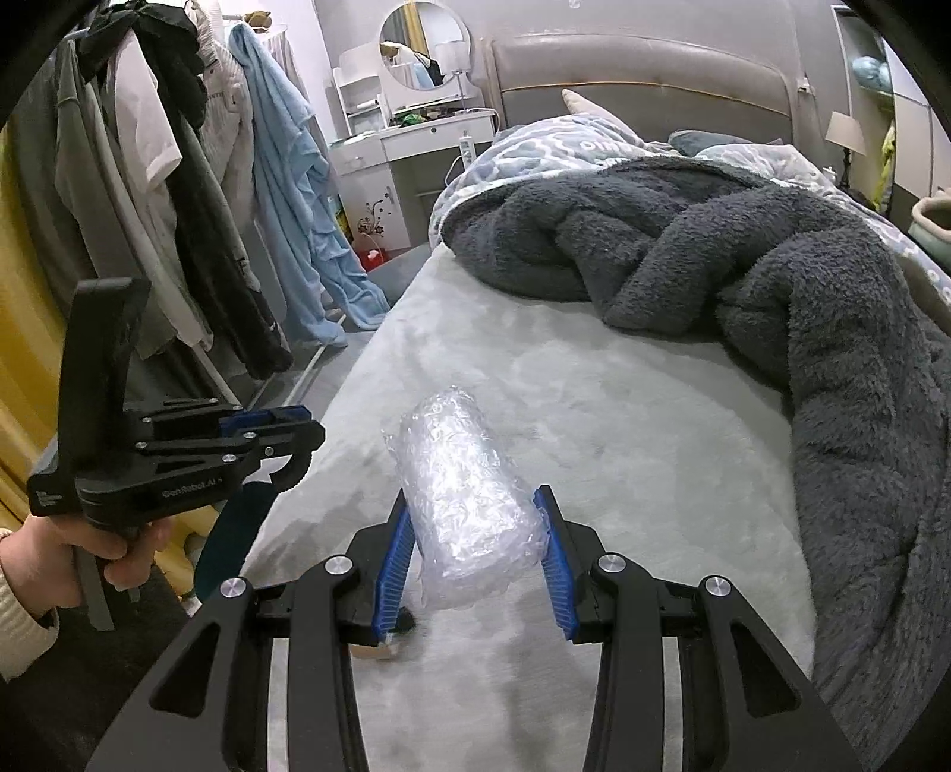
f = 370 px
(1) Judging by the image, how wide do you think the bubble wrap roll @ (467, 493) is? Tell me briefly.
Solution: The bubble wrap roll @ (467, 493) measures 3.4 cm across.
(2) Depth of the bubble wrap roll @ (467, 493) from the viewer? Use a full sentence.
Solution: Along the camera's viewing axis, the bubble wrap roll @ (467, 493) is 9.7 cm out.
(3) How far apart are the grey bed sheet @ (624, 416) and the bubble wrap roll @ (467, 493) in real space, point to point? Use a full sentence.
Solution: The Euclidean distance from the grey bed sheet @ (624, 416) to the bubble wrap roll @ (467, 493) measures 19.3 cm.
